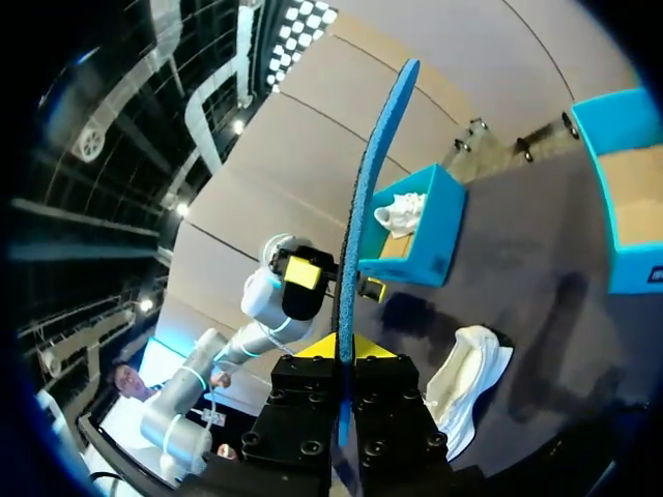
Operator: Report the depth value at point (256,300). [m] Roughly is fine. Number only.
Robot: 0.36
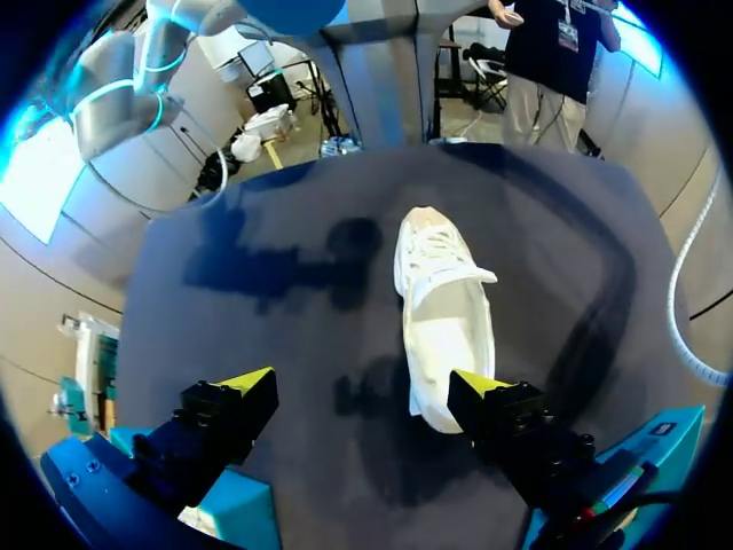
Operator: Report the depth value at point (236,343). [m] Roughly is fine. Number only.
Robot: 0.36
